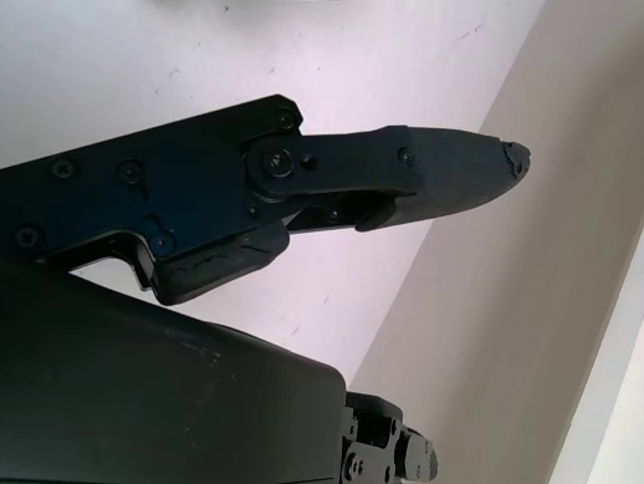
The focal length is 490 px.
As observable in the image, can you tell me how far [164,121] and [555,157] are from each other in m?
0.490

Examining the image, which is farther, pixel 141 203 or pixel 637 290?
pixel 637 290

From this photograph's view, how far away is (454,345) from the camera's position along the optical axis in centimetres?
54.3

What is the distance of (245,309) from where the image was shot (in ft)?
1.151

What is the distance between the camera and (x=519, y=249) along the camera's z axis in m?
0.564

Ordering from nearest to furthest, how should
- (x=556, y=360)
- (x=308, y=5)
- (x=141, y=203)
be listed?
(x=141, y=203) < (x=308, y=5) < (x=556, y=360)

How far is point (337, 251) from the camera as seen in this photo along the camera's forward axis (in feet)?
1.403

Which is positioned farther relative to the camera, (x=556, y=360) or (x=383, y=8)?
(x=556, y=360)

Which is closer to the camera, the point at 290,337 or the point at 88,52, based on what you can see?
the point at 88,52

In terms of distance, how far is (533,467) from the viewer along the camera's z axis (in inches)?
20.24

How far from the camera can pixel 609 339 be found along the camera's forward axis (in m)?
0.538

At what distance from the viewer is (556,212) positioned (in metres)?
0.573

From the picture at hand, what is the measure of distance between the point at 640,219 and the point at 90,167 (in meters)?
0.637

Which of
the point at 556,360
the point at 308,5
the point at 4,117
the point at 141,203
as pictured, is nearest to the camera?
the point at 141,203

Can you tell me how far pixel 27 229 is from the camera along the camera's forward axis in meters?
0.069

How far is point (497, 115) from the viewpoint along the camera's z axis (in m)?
0.601

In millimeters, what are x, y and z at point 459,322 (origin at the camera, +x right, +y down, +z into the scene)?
(153, 90, 548)

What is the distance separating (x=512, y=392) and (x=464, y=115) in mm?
313

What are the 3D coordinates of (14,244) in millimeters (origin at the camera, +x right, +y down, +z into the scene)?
(-43, 0, 67)

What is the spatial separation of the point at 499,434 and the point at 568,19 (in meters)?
0.512

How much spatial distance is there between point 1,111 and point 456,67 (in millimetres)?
435

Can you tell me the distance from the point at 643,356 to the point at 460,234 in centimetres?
24.4

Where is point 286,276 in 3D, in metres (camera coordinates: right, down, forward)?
(-0.028, 0.027, 0.380)
